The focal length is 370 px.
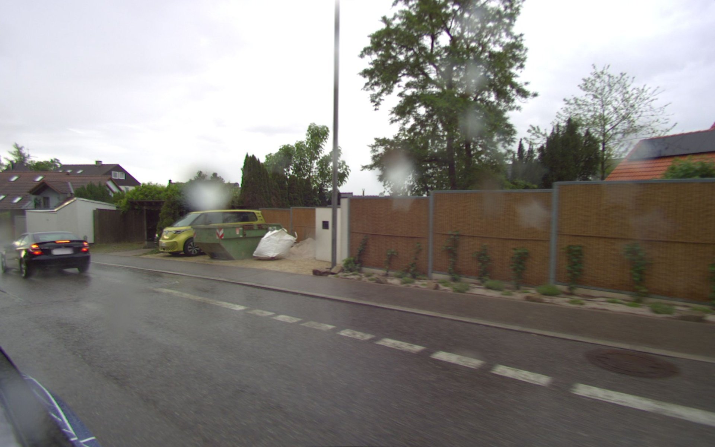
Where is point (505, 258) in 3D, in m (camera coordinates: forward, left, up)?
(7.28, -3.02, -0.69)

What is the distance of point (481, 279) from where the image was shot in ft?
25.0

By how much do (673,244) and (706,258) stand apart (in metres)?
0.40

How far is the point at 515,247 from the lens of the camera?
716cm

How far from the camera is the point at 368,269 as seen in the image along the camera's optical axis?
9.49 meters

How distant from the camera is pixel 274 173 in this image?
2541 cm

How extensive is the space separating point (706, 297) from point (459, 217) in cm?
396

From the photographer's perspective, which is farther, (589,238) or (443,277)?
(443,277)

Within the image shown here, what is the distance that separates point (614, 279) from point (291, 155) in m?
26.4

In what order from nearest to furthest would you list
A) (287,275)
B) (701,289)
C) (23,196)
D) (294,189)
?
(701,289), (287,275), (294,189), (23,196)

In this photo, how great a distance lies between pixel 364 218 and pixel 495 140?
9.77 m

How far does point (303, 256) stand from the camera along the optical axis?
13.2m

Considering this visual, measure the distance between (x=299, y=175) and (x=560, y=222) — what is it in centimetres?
2337

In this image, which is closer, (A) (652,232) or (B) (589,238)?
(A) (652,232)

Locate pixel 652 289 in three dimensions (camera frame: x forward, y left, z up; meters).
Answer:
(5.78, -4.69, -1.01)

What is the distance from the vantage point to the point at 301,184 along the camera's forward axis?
92.1ft

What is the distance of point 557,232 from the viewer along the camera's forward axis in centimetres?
664

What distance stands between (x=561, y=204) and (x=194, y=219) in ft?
39.2

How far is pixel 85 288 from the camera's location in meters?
8.61

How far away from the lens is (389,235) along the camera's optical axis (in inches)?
359

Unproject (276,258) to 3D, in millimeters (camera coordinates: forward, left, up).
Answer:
(12917, 2607, -1222)

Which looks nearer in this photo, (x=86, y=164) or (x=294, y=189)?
(x=294, y=189)

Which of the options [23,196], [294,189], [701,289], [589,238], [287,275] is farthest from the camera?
[23,196]
